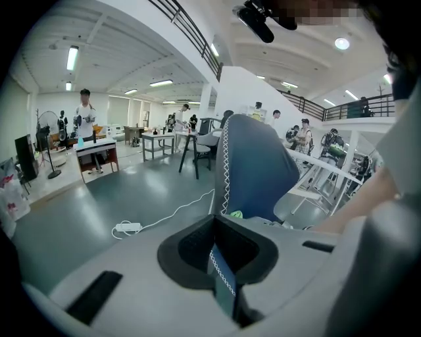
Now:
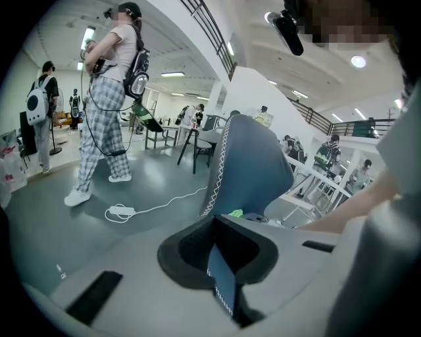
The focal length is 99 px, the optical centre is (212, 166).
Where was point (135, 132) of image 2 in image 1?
[131, 145]
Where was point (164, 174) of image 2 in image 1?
[166, 184]
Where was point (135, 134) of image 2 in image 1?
[132, 147]
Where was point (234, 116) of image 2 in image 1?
[231, 116]
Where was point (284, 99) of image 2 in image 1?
[275, 92]
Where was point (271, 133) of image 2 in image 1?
[270, 129]
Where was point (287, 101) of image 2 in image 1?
[278, 94]
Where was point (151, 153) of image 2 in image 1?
[150, 164]
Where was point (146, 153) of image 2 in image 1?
[145, 165]
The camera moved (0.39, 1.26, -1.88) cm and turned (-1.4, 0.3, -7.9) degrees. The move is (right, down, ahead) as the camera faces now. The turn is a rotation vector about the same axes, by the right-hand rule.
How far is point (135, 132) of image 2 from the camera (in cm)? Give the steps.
In image 1: (131, 145)
Lens distortion: too large to triangulate
Depth by eye ~ 329.6 cm
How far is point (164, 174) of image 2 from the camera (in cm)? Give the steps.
In image 1: (166, 184)
Lens distortion: small
Without the rotation = (166, 184) rotated by (1.4, -0.3, 7.9) degrees = (164, 175)
Parallax in y = 175 - 174 = 1 px, too small to triangulate
Depth by eye ~ 125.4 cm
